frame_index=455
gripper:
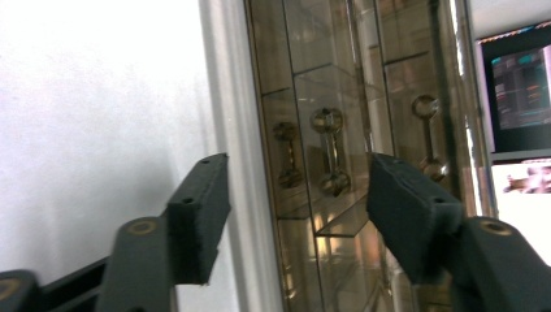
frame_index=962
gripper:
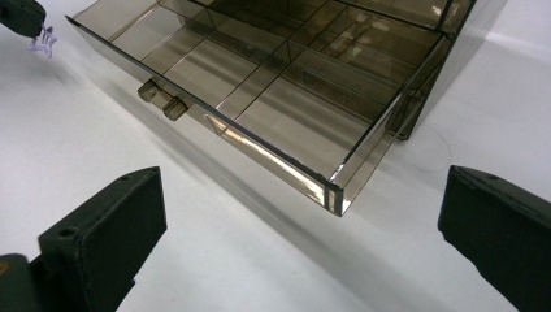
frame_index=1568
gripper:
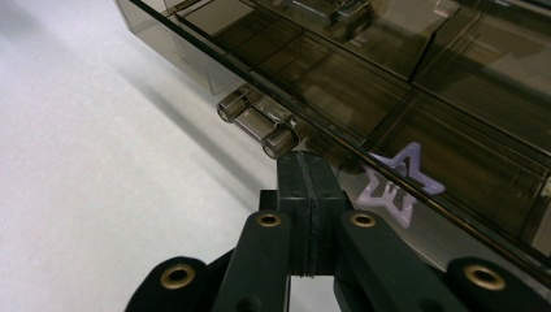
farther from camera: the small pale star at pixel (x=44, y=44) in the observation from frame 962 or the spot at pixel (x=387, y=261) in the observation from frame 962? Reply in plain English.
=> Of the small pale star at pixel (x=44, y=44) in the observation from frame 962 and the spot at pixel (x=387, y=261) in the observation from frame 962, the one sitting further away is the small pale star at pixel (x=44, y=44) in the observation from frame 962.
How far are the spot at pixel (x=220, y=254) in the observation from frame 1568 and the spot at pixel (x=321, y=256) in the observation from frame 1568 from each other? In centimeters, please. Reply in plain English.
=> From the spot at pixel (x=220, y=254) in the observation from frame 1568 to the spot at pixel (x=321, y=256) in the observation from frame 1568 it is 7.4 cm.
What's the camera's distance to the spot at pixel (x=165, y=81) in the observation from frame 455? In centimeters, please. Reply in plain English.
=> Looking through the camera, the spot at pixel (x=165, y=81) in the observation from frame 455 is about 11.4 cm away.
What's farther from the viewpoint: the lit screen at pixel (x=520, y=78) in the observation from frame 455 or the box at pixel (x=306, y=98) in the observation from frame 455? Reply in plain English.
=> From the camera's viewpoint, the farther of the lit screen at pixel (x=520, y=78) in the observation from frame 455 and the box at pixel (x=306, y=98) in the observation from frame 455 is the lit screen.
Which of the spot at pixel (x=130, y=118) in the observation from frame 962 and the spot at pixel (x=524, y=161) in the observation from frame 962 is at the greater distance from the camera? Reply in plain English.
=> Of the pair the spot at pixel (x=130, y=118) in the observation from frame 962 and the spot at pixel (x=524, y=161) in the observation from frame 962, the one farther out is the spot at pixel (x=130, y=118) in the observation from frame 962.
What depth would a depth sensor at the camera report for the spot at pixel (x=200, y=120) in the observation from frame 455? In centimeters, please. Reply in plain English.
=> The range from the camera to the spot at pixel (x=200, y=120) in the observation from frame 455 is 12.7 cm.
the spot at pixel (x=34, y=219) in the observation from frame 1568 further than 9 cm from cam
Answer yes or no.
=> Yes
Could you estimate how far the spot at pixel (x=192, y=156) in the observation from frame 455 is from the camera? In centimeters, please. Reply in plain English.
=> Seen from the camera, the spot at pixel (x=192, y=156) in the observation from frame 455 lies at a depth of 12.2 cm.
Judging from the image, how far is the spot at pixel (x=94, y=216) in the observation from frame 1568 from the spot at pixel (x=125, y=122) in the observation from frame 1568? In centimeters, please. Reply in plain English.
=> distance from the spot at pixel (x=94, y=216) in the observation from frame 1568 to the spot at pixel (x=125, y=122) in the observation from frame 1568 is roughly 6.1 cm
